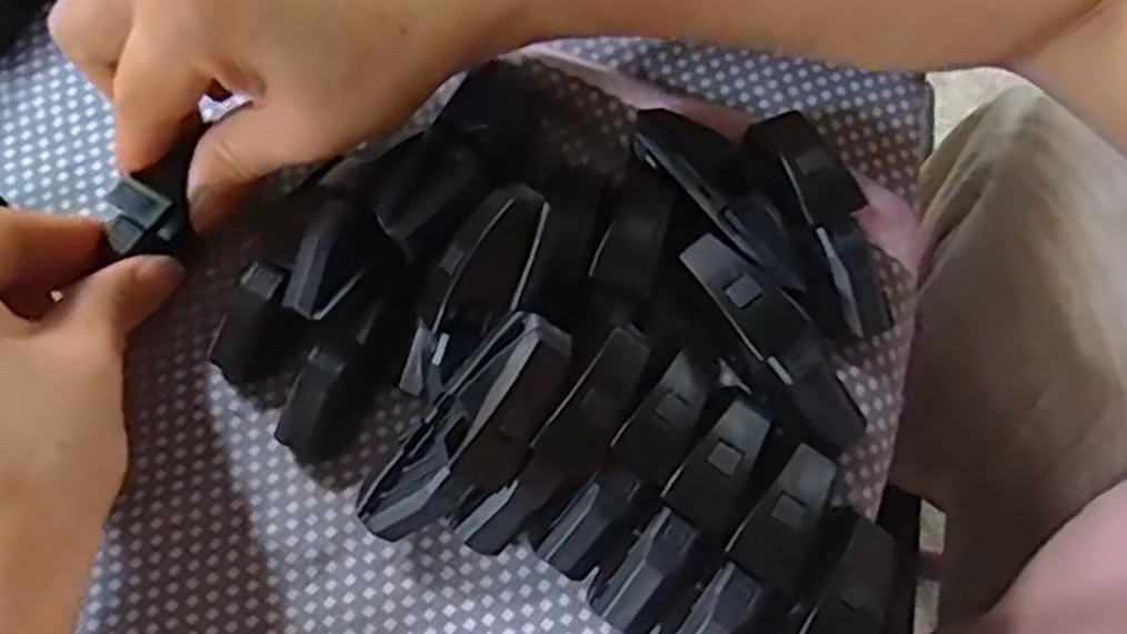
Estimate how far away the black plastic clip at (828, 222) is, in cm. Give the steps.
Endpoints: (768, 118), (891, 327)
Real size ≈ 7.2 cm
Size in pixels = √((891 − 768)² + (327 − 118)²) = 243 px
Focal length ≈ 870 px
Distance from the camera = focal length × real size ÷ size in pixels = 870 × 7.2 ÷ 243 = 25.8 cm
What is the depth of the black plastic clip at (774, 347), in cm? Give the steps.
Endpoints: (710, 233), (847, 448)
Real size ≈ 7.3 cm
Size in pixels = √((847 − 710)² + (448 − 233)²) = 255 px
Distance from the camera = focal length × real size ÷ size in pixels = 870 × 7.3 ÷ 255 = 24.9 cm
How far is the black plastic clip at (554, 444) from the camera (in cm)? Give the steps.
Endpoints: (645, 341), (479, 553)
Real size ≈ 7.1 cm
Size in pixels = √((645 − 479)² + (553 − 341)²) = 269 px
Distance from the camera = focal length × real size ÷ size in pixels = 870 × 7.1 ÷ 269 = 23.0 cm
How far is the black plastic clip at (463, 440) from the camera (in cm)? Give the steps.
Endpoints: (563, 331), (389, 541)
Real size ≈ 7.0 cm
Size in pixels = √((563 − 389)² + (541 − 331)²) = 273 px
Distance from the camera = focal length × real size ÷ size in pixels = 870 × 7.0 ÷ 273 = 22.3 cm
